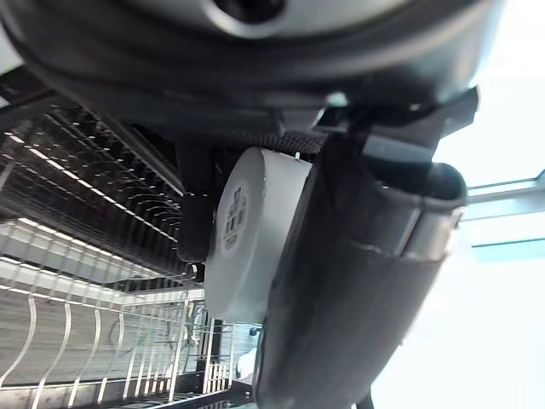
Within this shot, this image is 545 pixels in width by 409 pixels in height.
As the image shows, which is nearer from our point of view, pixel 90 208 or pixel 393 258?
pixel 393 258

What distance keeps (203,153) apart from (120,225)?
0.985ft

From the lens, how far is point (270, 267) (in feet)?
0.293

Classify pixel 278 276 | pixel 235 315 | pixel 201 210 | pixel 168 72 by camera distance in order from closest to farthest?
pixel 168 72
pixel 278 276
pixel 235 315
pixel 201 210

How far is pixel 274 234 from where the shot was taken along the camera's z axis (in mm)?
89

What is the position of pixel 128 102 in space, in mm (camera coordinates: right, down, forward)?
(-31, -22, 52)

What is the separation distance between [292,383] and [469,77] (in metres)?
0.084

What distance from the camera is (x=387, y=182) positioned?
5.0cm

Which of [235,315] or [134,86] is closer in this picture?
[134,86]

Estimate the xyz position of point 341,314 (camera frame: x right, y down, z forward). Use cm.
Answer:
(1.3, 2.4, 6.1)

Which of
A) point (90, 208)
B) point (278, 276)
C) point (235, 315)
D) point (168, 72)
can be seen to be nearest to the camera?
point (168, 72)

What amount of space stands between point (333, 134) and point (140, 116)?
42 mm

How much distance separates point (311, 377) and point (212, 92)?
74 millimetres

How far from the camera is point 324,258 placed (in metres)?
0.058

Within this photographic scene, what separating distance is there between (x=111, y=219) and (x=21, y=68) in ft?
0.720

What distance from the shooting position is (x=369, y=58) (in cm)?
4.3

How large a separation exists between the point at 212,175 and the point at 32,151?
0.716ft

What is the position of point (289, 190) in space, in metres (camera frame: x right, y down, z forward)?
(0.002, -0.009, 0.093)

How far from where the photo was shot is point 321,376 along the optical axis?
0.229ft

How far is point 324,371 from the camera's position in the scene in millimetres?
69

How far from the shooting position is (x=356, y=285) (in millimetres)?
57

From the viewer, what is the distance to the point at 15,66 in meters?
0.152

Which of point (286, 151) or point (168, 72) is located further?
point (286, 151)
